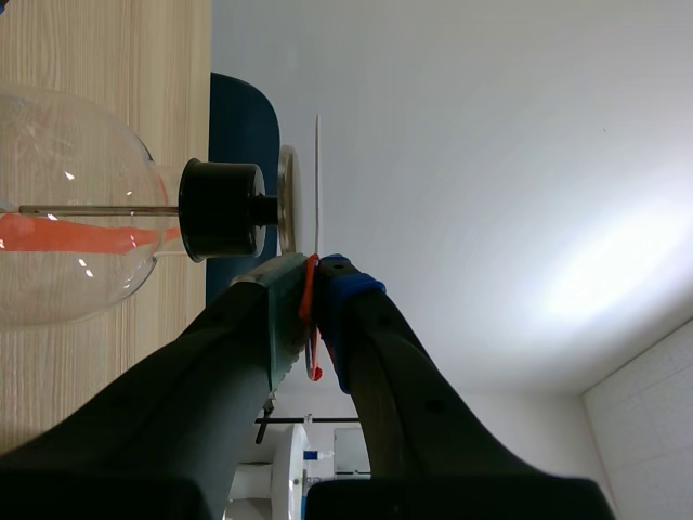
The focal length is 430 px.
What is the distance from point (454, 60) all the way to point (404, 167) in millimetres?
318

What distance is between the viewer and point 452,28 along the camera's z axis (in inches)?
34.95

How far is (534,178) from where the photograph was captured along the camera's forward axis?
1210 millimetres

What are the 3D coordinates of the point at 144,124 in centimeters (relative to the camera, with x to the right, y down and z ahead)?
(-18.6, -11.9, 37.4)

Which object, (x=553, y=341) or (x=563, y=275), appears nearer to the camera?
(x=563, y=275)

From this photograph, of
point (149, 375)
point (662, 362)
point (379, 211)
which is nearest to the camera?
point (149, 375)

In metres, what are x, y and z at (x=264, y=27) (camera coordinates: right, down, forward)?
(-0.186, -0.483, 0.883)

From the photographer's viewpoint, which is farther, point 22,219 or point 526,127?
point 526,127

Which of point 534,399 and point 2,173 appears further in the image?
point 534,399

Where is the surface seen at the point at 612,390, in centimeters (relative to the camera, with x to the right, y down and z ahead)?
(140.9, 72.3, 227.8)

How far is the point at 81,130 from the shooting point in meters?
0.147

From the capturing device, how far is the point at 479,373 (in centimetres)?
227.7

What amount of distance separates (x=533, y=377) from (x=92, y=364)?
95.16 inches

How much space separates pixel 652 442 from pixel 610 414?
11.45 inches

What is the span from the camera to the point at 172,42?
43.3 cm

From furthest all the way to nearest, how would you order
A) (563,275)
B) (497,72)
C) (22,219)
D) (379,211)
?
(563,275), (379,211), (497,72), (22,219)

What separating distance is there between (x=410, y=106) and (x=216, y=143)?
1.917ft

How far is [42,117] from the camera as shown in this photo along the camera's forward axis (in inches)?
5.66

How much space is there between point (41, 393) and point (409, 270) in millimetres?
1365

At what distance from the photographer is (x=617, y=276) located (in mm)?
1585

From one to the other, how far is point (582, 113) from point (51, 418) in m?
1.183

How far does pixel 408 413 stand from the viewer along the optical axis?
6.5cm

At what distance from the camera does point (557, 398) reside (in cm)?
252.1
